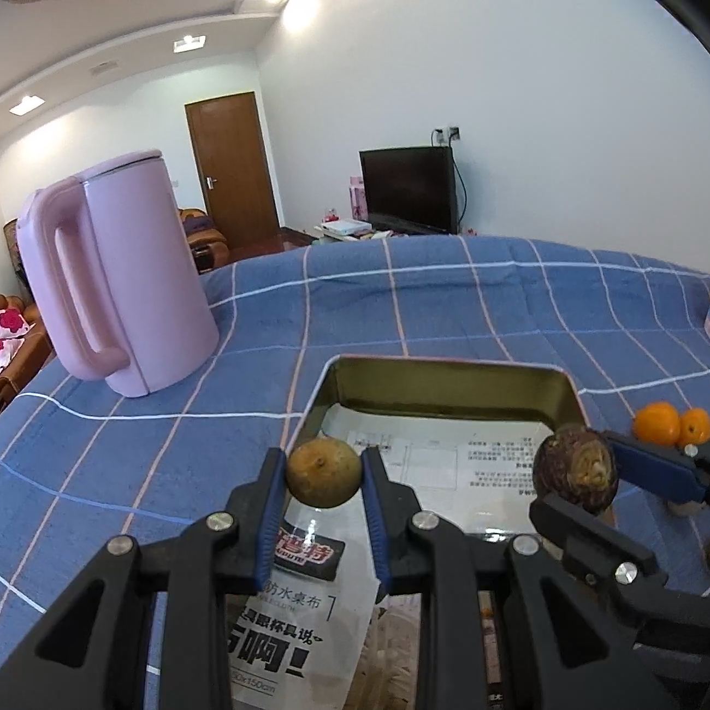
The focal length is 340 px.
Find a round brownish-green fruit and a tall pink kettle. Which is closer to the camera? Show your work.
Round brownish-green fruit: at (324, 472), depth ~ 10.4 cm
Tall pink kettle: at (106, 255), depth ~ 21.3 cm
Comparison: 10.4 < 21.3
Closer to the camera: round brownish-green fruit
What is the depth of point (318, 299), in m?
0.344
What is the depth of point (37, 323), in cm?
200.5
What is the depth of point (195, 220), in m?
3.022
